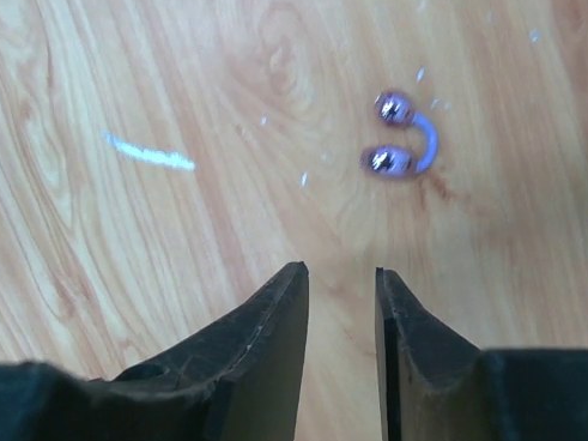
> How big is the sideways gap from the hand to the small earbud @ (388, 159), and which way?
1.6 centimetres to the right
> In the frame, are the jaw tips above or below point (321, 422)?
Above
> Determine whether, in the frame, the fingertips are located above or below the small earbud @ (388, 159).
Below
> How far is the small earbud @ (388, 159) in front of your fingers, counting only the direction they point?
Around 5.0 centimetres
